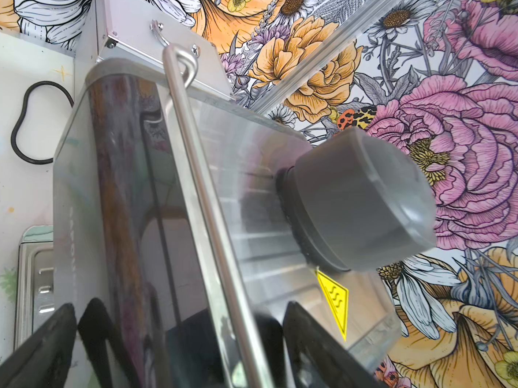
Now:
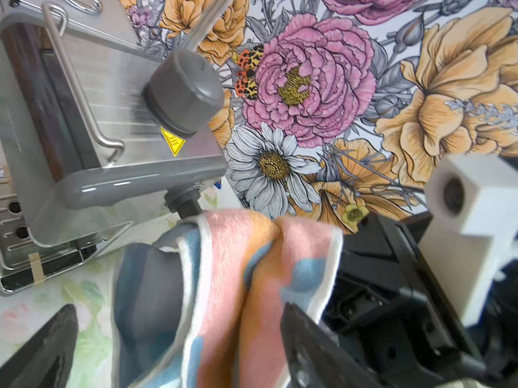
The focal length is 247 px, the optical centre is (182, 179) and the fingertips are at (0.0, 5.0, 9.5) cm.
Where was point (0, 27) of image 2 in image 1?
[92, 75]
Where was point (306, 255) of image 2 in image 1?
out of view
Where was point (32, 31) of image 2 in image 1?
[135, 87]
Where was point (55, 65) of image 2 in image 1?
[161, 137]
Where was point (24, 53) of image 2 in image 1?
[115, 117]
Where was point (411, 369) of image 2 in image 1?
out of view
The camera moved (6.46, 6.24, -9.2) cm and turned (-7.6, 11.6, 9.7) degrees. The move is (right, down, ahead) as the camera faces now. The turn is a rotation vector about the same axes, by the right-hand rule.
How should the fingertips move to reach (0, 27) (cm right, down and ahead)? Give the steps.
Same point in image 1: (92, 75)
Lens distortion: small, but non-square pixels can throw off triangulation
Depth ≈ 19.4 cm
Right of the camera ≈ -14.3 cm
Down from the camera ≈ -11.3 cm
Offset = (right, down, depth) − fingertips = (-14.3, -11.3, 19.4) − (0.0, 5.0, 9.5) = (-14.3, -16.3, 9.9) cm
Is that point where the fingertips would close? no
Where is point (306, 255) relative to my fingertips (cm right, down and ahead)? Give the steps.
Same point in image 1: out of view, so can't triangulate
Depth ≈ 15.0 cm
Right of the camera ≈ 7.6 cm
Down from the camera ≈ 4.3 cm
Offset = (right, down, depth) − fingertips = (7.6, 4.3, 15.0) − (0.0, 5.0, 9.5) = (7.6, -0.7, 5.5) cm
Is that point where the fingertips would close? no
